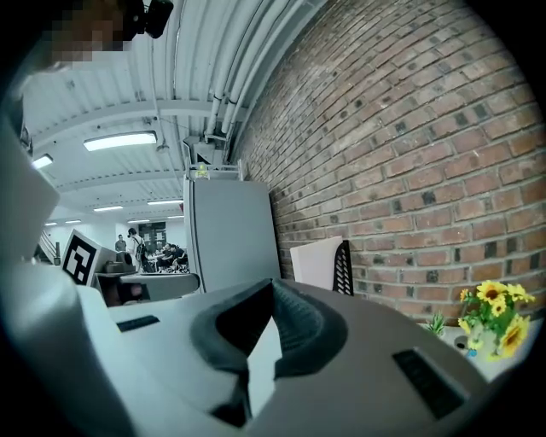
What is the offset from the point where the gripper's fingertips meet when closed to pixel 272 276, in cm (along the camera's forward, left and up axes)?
(69.9, -0.9, -33.3)

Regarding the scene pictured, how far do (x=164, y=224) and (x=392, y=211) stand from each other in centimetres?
511.5

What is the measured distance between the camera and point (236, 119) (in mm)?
1479

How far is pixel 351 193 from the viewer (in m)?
0.455

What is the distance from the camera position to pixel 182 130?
1.559 meters

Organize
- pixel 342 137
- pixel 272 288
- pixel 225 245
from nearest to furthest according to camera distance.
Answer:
1. pixel 272 288
2. pixel 342 137
3. pixel 225 245

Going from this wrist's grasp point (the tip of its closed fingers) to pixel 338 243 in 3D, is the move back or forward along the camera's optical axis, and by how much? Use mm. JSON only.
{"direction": "forward", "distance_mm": 353}

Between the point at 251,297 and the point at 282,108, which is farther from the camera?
the point at 282,108

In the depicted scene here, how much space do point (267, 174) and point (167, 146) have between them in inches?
64.50

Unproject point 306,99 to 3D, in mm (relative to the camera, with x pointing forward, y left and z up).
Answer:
(564, -194, 665)

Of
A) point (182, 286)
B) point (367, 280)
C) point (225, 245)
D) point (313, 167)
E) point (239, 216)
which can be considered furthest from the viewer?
point (239, 216)

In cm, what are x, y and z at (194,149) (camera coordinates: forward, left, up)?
(168.0, 118.9, 104.1)

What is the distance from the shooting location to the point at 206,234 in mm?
659

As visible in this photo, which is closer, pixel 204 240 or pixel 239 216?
pixel 204 240

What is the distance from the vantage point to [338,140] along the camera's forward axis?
467 mm

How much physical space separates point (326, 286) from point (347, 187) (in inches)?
15.07

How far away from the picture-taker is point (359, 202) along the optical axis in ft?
1.411

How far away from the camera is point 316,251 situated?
0.415 meters

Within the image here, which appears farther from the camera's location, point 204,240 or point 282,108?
point 282,108

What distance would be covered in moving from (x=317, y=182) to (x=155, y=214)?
175.22 inches

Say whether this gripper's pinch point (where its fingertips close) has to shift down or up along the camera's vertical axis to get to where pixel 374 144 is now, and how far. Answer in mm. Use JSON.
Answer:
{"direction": "up", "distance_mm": 308}

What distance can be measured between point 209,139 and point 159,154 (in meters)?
1.305

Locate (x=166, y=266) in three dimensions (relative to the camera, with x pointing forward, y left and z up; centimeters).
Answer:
(358.3, 365.5, -171.1)

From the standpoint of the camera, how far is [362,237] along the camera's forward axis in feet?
1.411

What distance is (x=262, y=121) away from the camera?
1027 mm

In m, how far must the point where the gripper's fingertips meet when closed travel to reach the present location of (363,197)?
0.478

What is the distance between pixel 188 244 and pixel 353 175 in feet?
2.715
